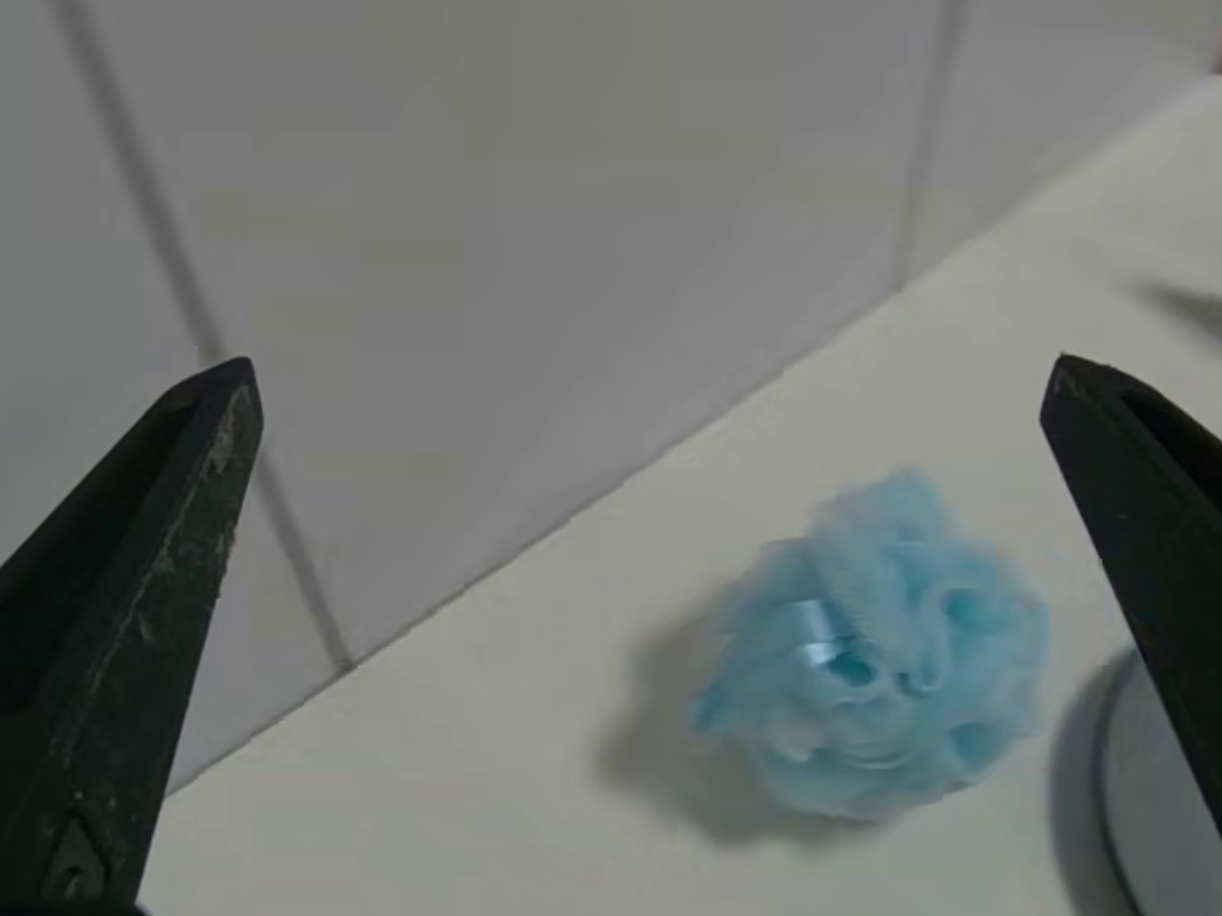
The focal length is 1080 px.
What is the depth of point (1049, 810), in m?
0.449
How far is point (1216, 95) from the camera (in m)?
0.772
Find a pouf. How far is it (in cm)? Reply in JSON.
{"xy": [873, 650], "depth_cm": 39.1}
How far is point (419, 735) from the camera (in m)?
0.500
